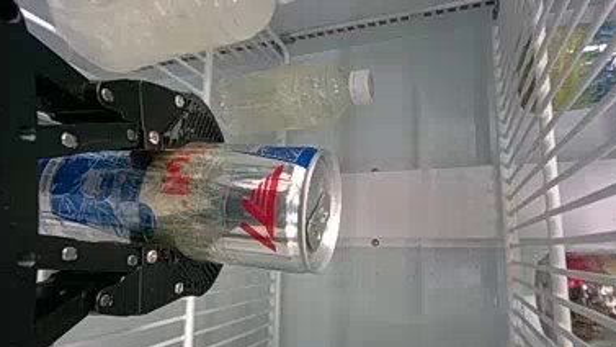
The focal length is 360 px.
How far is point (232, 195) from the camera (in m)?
0.130
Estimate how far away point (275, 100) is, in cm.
33.3
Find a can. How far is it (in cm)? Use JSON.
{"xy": [234, 202], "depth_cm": 12.9}
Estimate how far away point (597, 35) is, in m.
0.252
